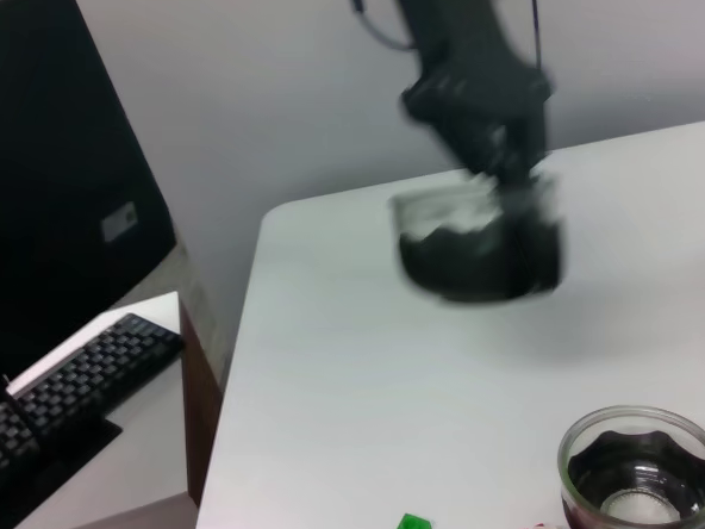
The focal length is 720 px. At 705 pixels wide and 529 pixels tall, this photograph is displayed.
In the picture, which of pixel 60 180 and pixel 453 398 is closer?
pixel 453 398

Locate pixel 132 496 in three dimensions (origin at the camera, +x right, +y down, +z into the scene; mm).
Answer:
(-220, 232, 730)

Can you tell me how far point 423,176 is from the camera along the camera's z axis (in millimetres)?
716

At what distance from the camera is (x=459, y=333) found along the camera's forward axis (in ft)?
1.700

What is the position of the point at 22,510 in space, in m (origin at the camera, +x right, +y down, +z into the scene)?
(-0.332, 0.248, 0.736)

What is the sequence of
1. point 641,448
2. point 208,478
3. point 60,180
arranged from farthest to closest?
point 60,180 → point 208,478 → point 641,448

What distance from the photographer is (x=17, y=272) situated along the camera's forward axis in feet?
2.464

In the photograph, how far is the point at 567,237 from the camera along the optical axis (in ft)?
1.901

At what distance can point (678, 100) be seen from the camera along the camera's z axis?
0.708 m

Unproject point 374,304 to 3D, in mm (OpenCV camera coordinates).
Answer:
(17, 31, 567)

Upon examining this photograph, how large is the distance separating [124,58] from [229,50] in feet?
0.324

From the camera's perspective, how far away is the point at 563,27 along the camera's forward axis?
2.178 ft

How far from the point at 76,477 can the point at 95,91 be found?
0.408m

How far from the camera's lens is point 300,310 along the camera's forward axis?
58.4 cm

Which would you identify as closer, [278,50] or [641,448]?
[641,448]

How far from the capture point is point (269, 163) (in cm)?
74.1

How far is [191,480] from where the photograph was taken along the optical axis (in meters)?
0.746

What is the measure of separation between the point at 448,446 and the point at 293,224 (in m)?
0.322

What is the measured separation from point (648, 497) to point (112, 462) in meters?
0.574

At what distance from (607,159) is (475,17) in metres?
0.315

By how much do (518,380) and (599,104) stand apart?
364 mm

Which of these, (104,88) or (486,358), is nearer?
(486,358)

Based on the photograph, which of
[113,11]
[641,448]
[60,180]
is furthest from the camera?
[60,180]
